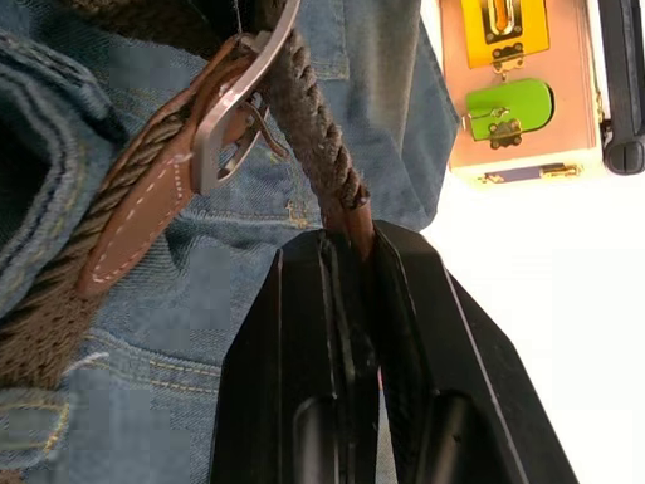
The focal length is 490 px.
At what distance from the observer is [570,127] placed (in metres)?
0.458

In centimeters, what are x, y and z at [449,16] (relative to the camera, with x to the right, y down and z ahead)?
(13.5, -23.9, 51.7)

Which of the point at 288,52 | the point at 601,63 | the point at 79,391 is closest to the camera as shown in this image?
the point at 288,52

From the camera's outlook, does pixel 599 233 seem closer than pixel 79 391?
No

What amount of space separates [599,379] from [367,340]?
57.2 centimetres

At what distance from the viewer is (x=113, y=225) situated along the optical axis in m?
0.085

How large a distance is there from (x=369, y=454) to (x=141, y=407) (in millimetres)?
126

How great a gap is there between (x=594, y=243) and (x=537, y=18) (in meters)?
0.250

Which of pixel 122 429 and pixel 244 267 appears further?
pixel 244 267

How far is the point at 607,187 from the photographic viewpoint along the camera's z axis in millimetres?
550

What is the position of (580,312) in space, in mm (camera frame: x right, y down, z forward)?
(286, 78, 555)

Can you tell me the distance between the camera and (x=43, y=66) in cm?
9.3

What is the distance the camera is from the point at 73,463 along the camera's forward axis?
14.8 centimetres

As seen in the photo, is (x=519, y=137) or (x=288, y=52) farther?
(x=519, y=137)

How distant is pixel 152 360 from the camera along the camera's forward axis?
17.6 cm

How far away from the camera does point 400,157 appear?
0.337m

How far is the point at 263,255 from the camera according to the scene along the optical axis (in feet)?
0.748

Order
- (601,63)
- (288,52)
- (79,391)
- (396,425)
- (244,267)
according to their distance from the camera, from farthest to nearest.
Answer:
(601,63) → (244,267) → (79,391) → (288,52) → (396,425)

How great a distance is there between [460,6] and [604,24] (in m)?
0.137

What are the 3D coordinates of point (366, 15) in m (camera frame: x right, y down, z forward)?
(0.029, -0.148, 0.317)

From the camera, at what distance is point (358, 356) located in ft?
0.216

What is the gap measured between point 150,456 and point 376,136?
22.9 centimetres

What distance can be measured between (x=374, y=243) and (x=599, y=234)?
554mm
